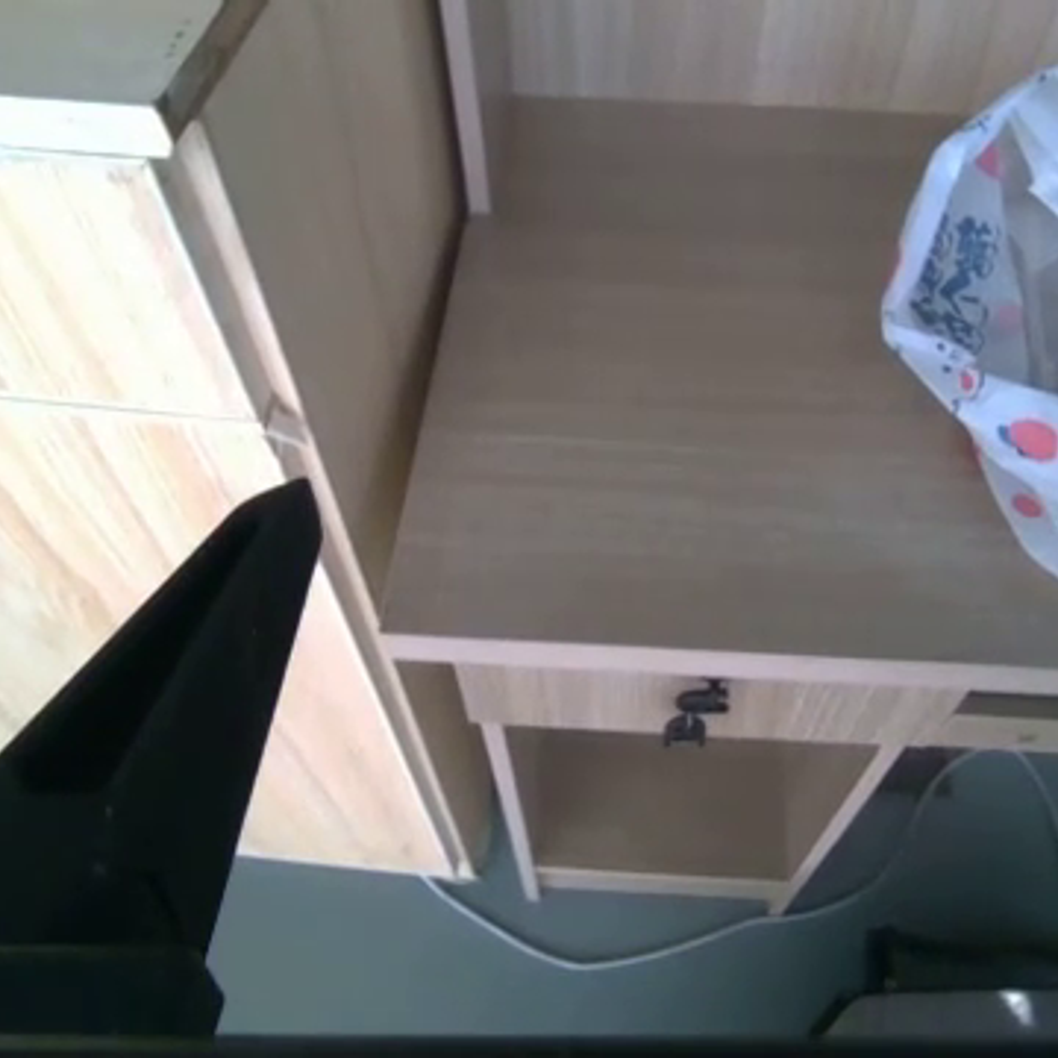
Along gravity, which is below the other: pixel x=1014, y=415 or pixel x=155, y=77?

Pixel x=1014, y=415

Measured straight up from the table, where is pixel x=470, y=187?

2 cm

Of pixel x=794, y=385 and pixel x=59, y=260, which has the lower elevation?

Pixel x=794, y=385

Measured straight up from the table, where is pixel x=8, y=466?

5 cm

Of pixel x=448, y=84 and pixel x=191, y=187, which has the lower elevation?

Pixel x=448, y=84

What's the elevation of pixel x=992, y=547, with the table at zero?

0 cm

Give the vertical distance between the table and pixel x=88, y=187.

23 cm

